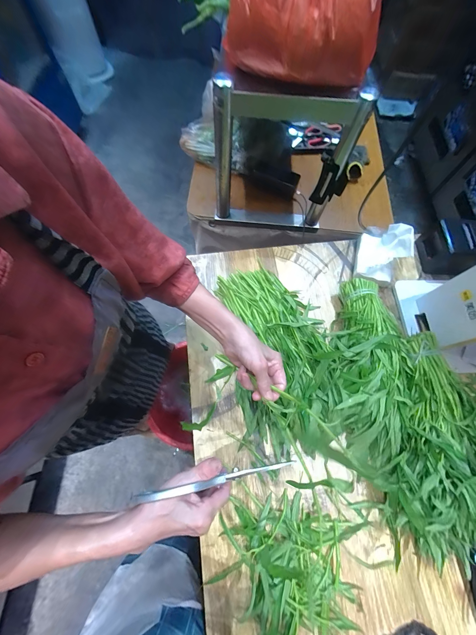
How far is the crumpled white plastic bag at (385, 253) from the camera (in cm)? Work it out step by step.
Edge pixels: (357, 253), (414, 253)
Physical size ≈ 14.5 cm
Size in pixels = 414 - 357 = 57 px
Focal length ≈ 250 px
Depth = focal length · physical size / size in pixels = 250 · 14.5 / 57 = 63.6 cm
